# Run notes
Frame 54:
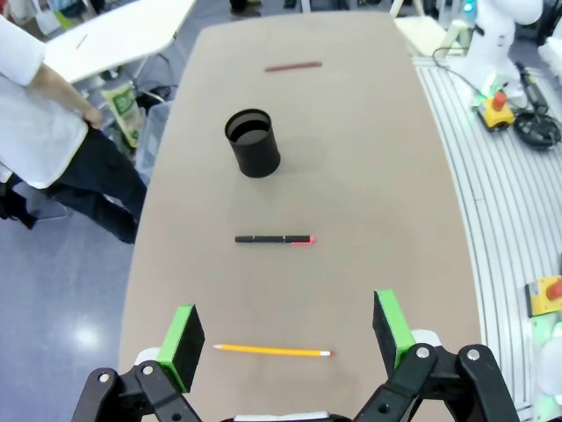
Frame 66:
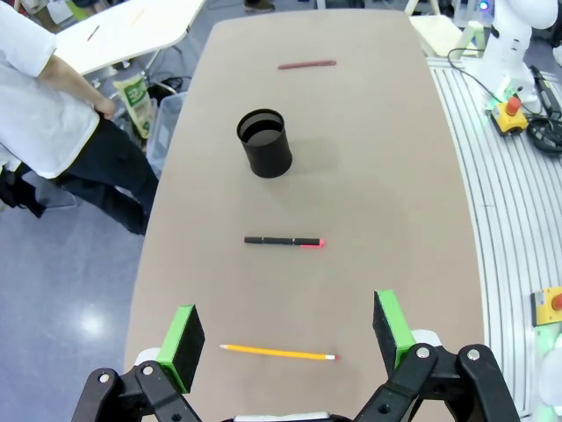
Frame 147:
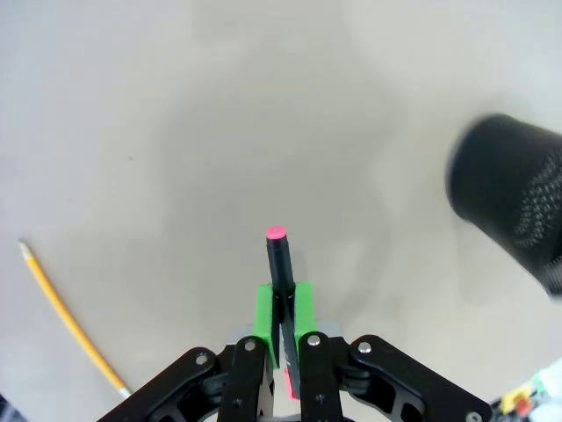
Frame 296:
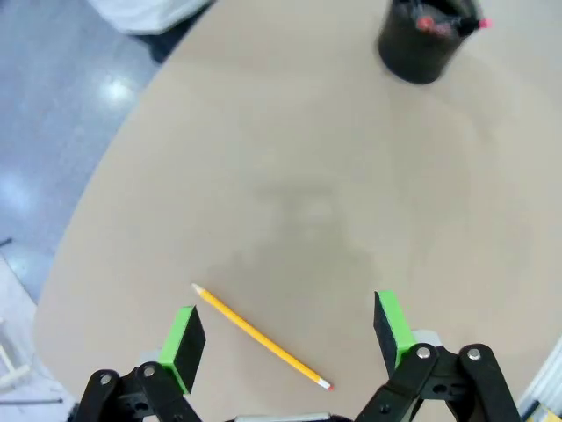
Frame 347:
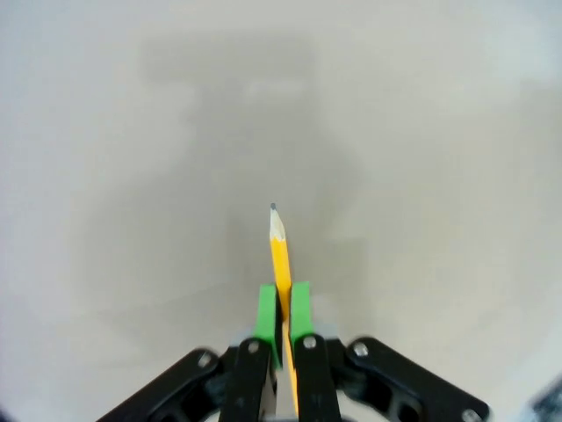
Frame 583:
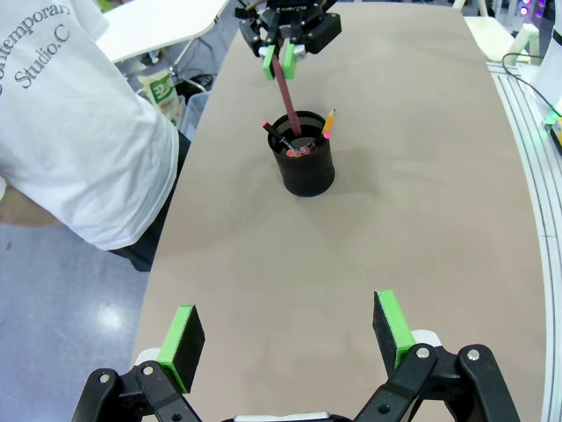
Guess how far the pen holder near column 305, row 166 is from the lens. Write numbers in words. Forty-two centimetres
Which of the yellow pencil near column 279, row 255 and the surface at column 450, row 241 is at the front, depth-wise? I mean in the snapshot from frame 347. The yellow pencil near column 279, row 255
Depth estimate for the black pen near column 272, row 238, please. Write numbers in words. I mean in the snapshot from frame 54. Fifty-three centimetres
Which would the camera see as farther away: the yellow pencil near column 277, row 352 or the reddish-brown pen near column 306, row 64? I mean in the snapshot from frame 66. The reddish-brown pen
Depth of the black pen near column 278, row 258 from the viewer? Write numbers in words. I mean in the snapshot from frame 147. Fourteen centimetres
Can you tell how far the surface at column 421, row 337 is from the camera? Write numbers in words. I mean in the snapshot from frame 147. Twenty-five centimetres
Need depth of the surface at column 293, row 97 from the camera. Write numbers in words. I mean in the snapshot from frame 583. Fifty-eight centimetres
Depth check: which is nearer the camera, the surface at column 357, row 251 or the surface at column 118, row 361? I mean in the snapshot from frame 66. The surface at column 357, row 251
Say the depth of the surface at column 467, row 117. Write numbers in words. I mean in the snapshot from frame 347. Fifteen centimetres
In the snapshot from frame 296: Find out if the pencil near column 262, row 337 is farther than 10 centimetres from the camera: Yes
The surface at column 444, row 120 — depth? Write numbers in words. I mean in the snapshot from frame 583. Forty-nine centimetres
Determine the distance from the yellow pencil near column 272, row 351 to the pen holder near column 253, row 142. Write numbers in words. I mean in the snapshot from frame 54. Thirty-five centimetres
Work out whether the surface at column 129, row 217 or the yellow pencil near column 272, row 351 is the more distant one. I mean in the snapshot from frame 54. The surface at column 129, row 217
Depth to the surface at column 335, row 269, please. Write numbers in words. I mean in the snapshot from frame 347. Seventeen centimetres
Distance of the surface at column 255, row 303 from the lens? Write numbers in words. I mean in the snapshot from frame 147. Twenty-two centimetres
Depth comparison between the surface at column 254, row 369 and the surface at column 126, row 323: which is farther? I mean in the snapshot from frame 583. The surface at column 126, row 323
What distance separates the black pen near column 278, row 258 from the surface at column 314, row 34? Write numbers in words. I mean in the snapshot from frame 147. Eleven centimetres
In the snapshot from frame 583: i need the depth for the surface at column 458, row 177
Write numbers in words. Forty-four centimetres
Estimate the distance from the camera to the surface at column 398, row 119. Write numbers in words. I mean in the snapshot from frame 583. Fifty-one centimetres
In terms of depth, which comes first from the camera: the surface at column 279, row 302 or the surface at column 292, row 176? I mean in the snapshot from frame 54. The surface at column 279, row 302
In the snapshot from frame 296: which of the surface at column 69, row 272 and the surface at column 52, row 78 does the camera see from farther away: The surface at column 52, row 78
